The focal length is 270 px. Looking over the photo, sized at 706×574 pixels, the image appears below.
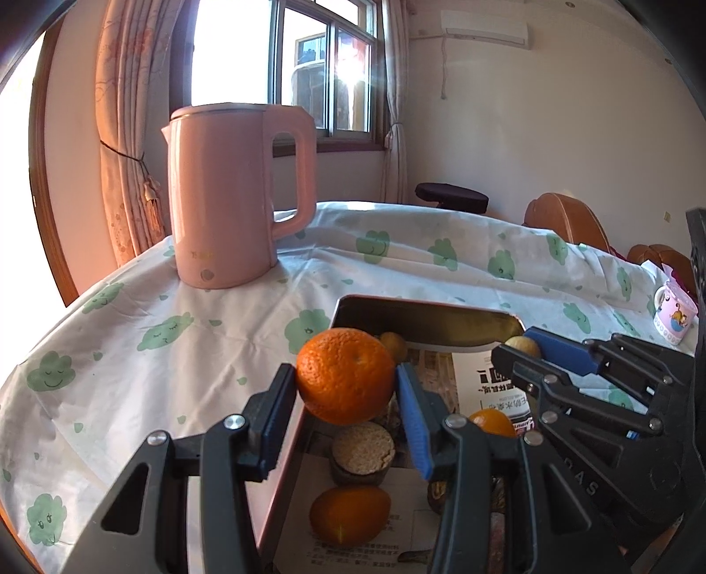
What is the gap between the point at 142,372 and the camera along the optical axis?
182mm

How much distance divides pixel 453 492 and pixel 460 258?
0.345 m

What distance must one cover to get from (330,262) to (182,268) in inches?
7.52

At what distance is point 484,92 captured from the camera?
1.580m

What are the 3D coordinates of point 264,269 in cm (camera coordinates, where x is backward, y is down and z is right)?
(-32.8, -4.1, -10.2)

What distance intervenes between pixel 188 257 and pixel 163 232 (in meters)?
0.599

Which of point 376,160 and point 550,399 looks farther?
point 376,160

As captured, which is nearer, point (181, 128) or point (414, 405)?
point (414, 405)

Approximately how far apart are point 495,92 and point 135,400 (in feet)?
9.064

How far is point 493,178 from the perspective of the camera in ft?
6.384

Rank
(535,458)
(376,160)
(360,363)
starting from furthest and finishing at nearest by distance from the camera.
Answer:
(376,160) > (360,363) > (535,458)

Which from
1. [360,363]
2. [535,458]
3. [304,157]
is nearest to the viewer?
[535,458]

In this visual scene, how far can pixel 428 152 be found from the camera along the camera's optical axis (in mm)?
2122

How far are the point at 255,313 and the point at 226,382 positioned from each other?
90mm

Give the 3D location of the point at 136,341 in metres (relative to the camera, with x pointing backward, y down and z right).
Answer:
(-0.212, 0.039, -0.212)

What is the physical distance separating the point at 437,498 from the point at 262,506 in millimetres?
94

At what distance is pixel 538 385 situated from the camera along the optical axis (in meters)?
0.100

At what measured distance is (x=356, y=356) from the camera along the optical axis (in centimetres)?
11.1

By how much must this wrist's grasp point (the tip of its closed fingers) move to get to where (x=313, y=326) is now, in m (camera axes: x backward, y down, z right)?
(-0.113, -0.012, -0.029)

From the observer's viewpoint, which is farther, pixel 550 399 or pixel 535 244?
pixel 535 244

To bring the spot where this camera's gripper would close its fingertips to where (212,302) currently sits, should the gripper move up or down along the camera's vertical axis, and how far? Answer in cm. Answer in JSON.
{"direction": "up", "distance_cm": 3.5}

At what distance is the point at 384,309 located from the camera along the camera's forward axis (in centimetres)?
21.1

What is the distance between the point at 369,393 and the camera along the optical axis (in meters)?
0.104

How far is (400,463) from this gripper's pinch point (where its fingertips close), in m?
0.071

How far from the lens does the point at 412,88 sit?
186.0cm

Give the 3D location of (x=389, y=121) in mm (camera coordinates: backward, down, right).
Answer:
(-1883, -1521, 370)

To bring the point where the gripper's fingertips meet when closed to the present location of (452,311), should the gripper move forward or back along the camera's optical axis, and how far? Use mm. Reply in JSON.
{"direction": "forward", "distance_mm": 70}
